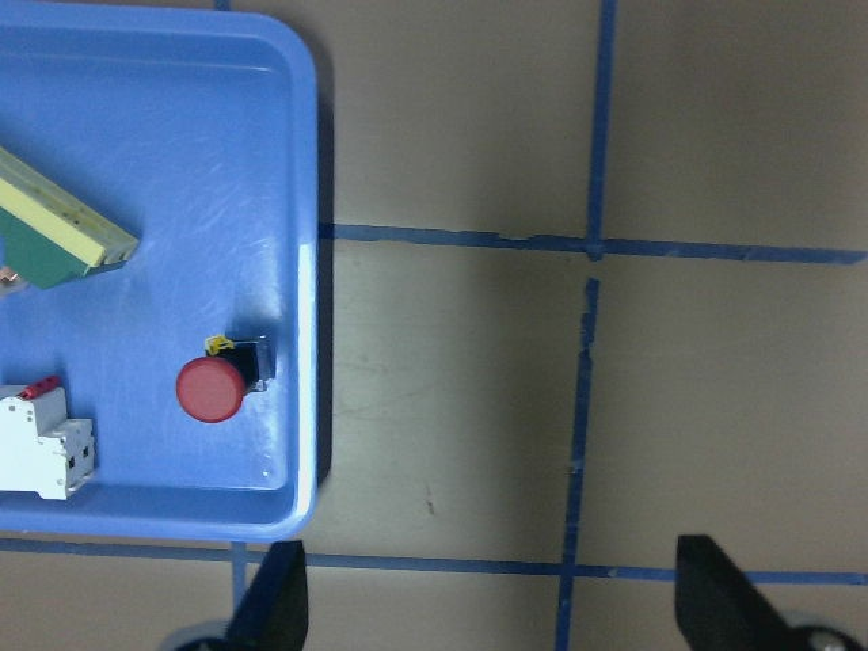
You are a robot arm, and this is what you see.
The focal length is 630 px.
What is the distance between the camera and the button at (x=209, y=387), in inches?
I'd estimate 14.0 inches.
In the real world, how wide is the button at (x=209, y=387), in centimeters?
roughly 3.8 centimeters
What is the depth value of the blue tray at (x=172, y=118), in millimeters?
It's 399 millimeters away.
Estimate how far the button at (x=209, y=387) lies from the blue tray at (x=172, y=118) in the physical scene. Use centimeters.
Straight line: 17.6 centimeters.
